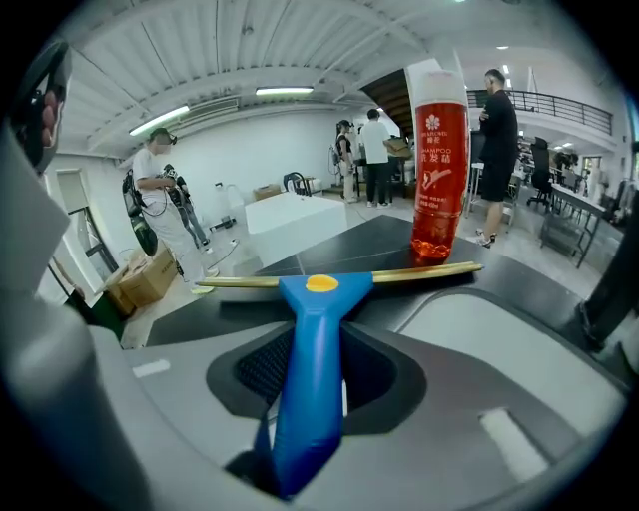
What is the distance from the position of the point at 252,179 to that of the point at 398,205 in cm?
382.3

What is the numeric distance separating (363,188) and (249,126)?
3.54 meters

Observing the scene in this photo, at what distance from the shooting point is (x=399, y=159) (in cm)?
246.6

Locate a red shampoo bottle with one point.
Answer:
(439, 171)

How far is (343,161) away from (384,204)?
114.3 centimetres

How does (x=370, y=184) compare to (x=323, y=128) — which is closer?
(x=370, y=184)

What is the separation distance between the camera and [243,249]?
243.2cm

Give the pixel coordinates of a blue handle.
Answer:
(310,370)

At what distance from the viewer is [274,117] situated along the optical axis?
10.863 ft

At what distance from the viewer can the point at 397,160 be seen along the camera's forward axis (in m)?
2.46

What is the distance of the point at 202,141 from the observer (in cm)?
283.0

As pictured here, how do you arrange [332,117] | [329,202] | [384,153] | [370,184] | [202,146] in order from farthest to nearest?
[332,117] → [202,146] → [370,184] → [384,153] → [329,202]

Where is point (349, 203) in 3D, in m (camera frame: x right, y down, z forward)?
(0.625, -1.023, 3.080)

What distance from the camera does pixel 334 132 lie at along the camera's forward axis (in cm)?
415.5

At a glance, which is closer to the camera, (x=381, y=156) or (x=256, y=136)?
(x=381, y=156)

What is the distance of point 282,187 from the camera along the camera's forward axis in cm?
422.0

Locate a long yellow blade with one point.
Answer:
(398, 272)

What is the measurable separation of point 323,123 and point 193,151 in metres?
3.87

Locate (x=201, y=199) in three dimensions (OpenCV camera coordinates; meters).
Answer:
(-3.316, -1.459, 3.450)

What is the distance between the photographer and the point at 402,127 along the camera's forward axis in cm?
344.8
